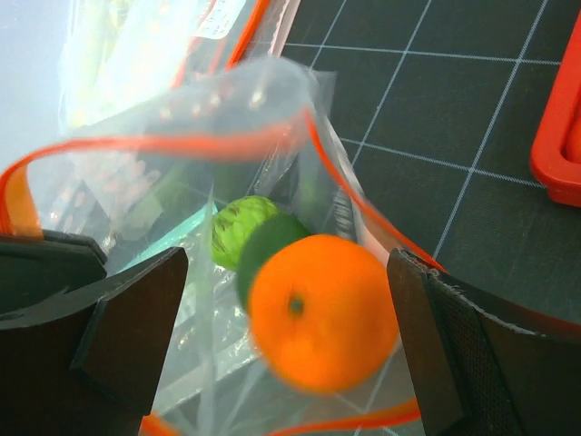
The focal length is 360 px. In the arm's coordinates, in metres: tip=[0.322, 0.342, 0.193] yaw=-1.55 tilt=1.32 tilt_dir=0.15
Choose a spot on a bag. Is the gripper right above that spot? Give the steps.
Bag: pixel (214, 386)
Spot straight below the gripper: (385, 316)
Offset right in the picture: about -0.168 m
Offset up in the picture: about -0.056 m
Picture right, in the arm's axes = (cos(yaw), sin(yaw)) = (cos(-1.55), sin(-1.55)) = (0.021, -1.000)
Picture up, in the arm's axes = (-sin(yaw), cos(yaw)) = (1.000, 0.021)
Move = offset right * picture right + offset up * picture up = -0.168 * (0.021, -1.000) + (-0.056) * (1.000, 0.021) = (-0.060, 0.167) m
New position = tip + move = (0.322, 0.342) + (-0.060, 0.167) = (0.262, 0.509) m
Distance to move = sqrt((-0.060)^2 + 0.167^2) = 0.177 m
Lined up (within 0.02 m)? 0.177 >= 0.02, so no
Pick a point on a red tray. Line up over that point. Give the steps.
Red tray: pixel (556, 153)
Spot straight below the gripper: (385, 316)
Offset right in the picture: about 0.124 m
Offset up in the picture: about 0.070 m
Picture right, in the arm's axes = (cos(yaw), sin(yaw)) = (cos(-1.55), sin(-1.55)) = (0.021, -1.000)
Picture up, in the arm's axes = (-sin(yaw), cos(yaw)) = (1.000, 0.021)
Move = offset right * picture right + offset up * picture up = 0.124 * (0.021, -1.000) + 0.070 * (1.000, 0.021) = (0.073, -0.123) m
New position = tip + move = (0.322, 0.342) + (0.073, -0.123) = (0.395, 0.219) m
Distance to move = sqrt(0.073^2 + (-0.123)^2) = 0.143 m
Lined up before the move (within 0.02 m)? 0.143 >= 0.02, so no
